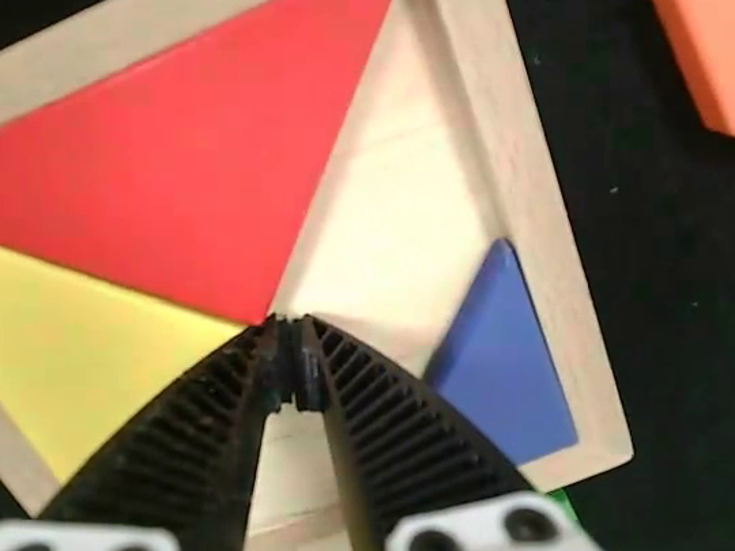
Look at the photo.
(1) What's the distance to the square wooden tray at (512, 163) from the camera position, in centimetres? Round it.
Solution: Approximately 12 cm
(2) Based on this photo, what's the distance between the square wooden tray at (512, 163) and the large red triangle at (173, 163), in centimetres? Round it.
Solution: Approximately 6 cm
(3) Tell me which of the large red triangle at (173, 163) and the spot at pixel (113, 512) is more distant from the lens.
Solution: The large red triangle at (173, 163)
(4) Has the spot at pixel (0, 387) got more than 20 cm of space between it and the camera?
Solution: No
(5) How far off is the large yellow triangle at (56, 342) from whoever took this picture, in centimetres? Round it.
Solution: Approximately 12 cm
(6) Distance from the spot at pixel (0, 387) to the small blue triangle at (508, 358), in centimetres? Round it.
Solution: Approximately 10 cm
(7) Depth estimate for the spot at pixel (700, 180), please. I need it in centimetres. Round it.
Solution: Approximately 13 cm
